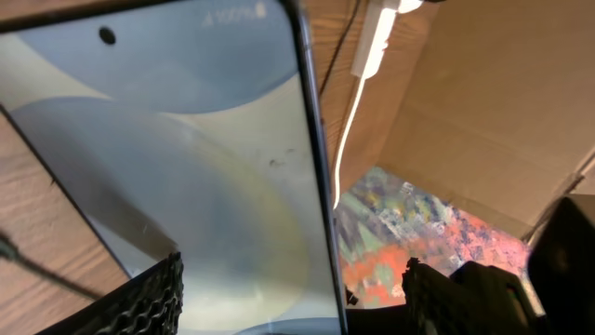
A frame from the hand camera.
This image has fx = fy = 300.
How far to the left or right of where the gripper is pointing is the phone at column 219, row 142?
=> left by 0.02 m
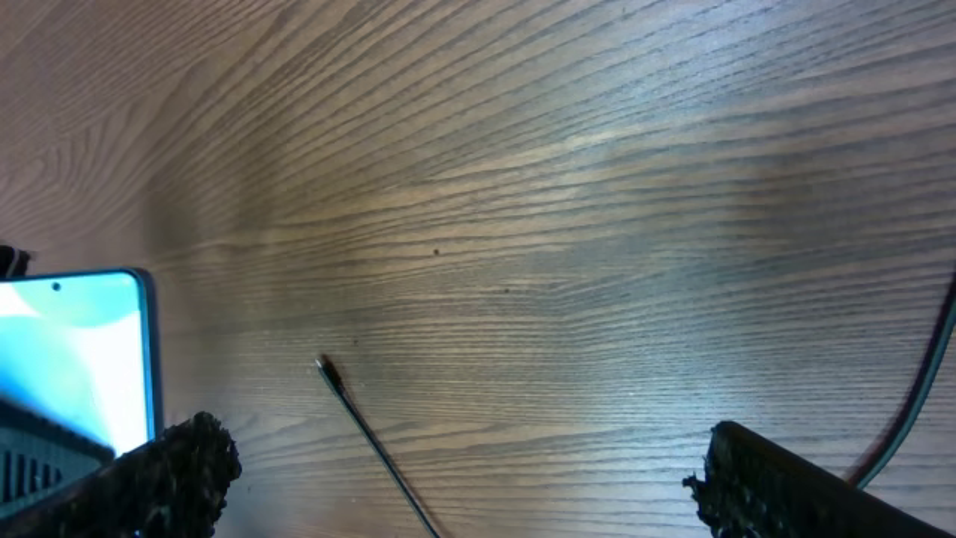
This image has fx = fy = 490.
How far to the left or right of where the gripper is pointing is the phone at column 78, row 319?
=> left by 0.16 m
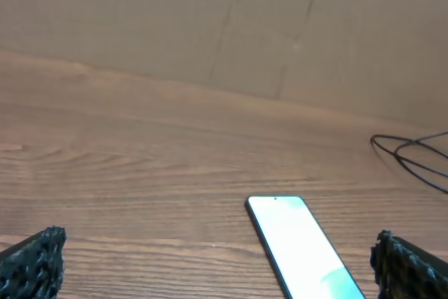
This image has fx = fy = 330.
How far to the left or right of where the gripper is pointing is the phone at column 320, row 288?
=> right by 0.09 m
